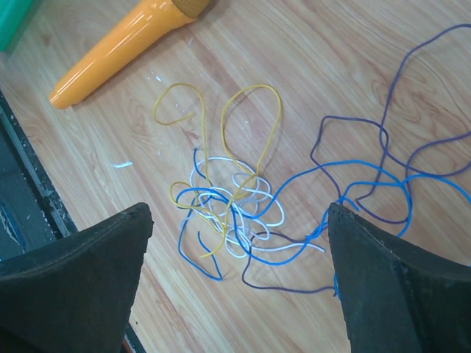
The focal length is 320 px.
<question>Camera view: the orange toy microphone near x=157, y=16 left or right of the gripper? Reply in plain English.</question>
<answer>Left, judging by the image.</answer>
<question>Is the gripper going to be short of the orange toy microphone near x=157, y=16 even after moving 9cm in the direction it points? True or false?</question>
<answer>True.</answer>
